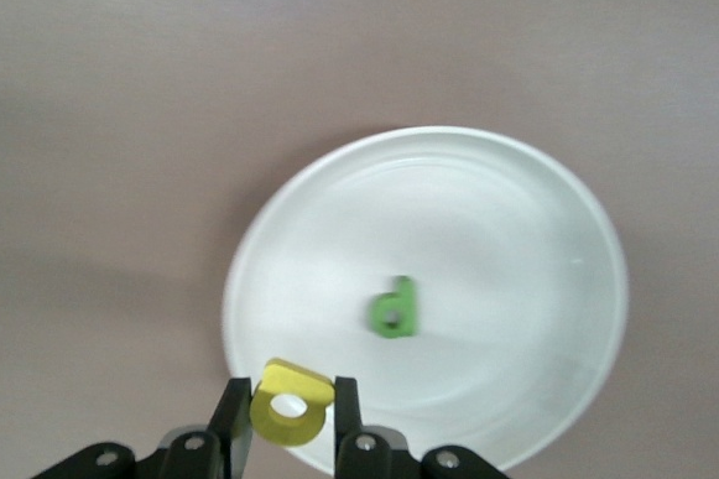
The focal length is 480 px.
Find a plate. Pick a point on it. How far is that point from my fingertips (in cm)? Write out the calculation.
Where the fingertips would meet: at (294, 407), depth ~ 16.4 cm
Plate: at (505, 244), depth ~ 24.7 cm
Ahead = object depth - fingertip depth = 24.7 - 16.4 = 8.3 cm
Right of the fingertips ~ 10.4 cm
Down from the fingertips ~ -5.4 cm
Total distance = sqrt(ahead**2 + right**2 + down**2) = sqrt(8.3**2 + 10.4**2 + (-5.4)**2) = 14.4 cm
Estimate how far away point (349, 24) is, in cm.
22.3
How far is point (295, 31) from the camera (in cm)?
22.3
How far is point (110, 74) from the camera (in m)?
0.227
